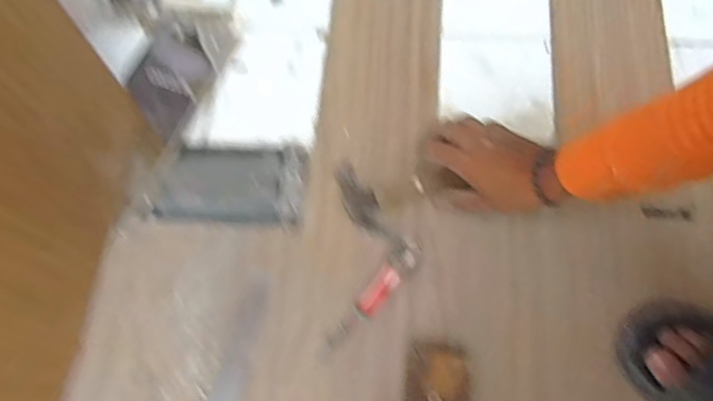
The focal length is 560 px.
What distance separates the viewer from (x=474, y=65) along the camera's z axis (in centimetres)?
73.8

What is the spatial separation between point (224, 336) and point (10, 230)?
24.0 centimetres

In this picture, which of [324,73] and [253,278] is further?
[324,73]

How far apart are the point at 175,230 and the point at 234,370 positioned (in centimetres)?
18.5

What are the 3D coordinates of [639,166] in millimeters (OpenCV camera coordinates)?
(231, -28, 459)

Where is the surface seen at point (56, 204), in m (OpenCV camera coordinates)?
(-0.302, 0.004, 0.567)

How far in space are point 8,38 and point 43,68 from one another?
0.170 feet

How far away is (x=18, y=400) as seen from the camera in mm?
538

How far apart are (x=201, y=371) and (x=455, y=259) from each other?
311mm

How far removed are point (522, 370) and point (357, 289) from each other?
20.3 centimetres

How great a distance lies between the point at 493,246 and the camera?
659 mm

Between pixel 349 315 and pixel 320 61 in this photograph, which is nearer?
pixel 349 315

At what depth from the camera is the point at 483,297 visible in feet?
2.108

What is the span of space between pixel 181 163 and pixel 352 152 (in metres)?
0.218

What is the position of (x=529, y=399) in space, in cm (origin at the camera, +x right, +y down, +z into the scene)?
(18.8, 21.7, 61.3)

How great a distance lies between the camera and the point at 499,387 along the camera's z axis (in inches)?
24.10

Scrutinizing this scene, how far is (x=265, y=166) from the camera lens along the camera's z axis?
713 millimetres

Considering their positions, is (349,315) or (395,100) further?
(395,100)

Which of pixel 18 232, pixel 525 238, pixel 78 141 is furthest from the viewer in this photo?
pixel 525 238

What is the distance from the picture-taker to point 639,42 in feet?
2.450

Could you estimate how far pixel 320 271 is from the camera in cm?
65.3

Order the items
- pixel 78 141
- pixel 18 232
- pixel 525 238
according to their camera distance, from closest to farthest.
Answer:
pixel 18 232
pixel 78 141
pixel 525 238

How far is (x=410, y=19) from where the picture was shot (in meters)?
0.795
